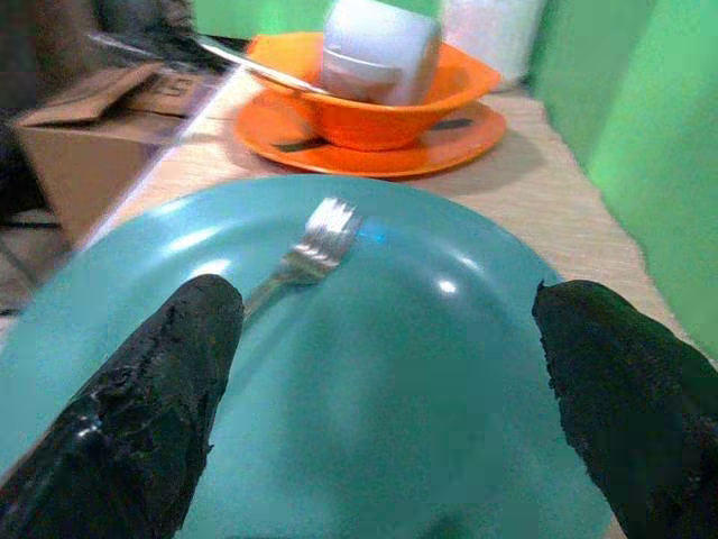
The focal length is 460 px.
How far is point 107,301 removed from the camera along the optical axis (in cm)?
19.7

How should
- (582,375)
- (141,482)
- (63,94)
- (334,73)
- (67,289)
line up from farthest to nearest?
(63,94), (334,73), (67,289), (582,375), (141,482)

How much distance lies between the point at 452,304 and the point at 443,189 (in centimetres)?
12.2

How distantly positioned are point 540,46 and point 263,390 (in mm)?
430

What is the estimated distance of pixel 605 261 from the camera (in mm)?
260

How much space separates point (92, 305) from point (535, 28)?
461 millimetres

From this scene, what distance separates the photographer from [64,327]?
18.1 cm

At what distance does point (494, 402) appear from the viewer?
0.583ft

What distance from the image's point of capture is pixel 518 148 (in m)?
0.367

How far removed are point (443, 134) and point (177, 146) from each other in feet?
0.695

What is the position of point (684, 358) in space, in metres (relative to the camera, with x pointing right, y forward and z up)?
(0.049, 0.067, -0.014)

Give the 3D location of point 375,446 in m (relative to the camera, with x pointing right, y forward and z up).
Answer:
(0.007, 0.165, -0.067)

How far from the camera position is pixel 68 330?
181 millimetres

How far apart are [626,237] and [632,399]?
0.236 meters

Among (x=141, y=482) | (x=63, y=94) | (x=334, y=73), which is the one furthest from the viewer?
(x=63, y=94)

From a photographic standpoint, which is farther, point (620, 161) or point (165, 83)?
point (165, 83)

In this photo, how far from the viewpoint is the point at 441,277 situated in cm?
22.7

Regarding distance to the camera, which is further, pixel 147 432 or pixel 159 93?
pixel 159 93

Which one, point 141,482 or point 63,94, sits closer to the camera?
point 141,482

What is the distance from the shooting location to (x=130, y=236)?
217mm

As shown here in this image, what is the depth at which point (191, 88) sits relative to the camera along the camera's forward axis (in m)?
0.898

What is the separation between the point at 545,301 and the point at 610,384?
0.026 metres

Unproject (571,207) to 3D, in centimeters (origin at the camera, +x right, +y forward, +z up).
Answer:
(14.4, 30.2, 3.8)
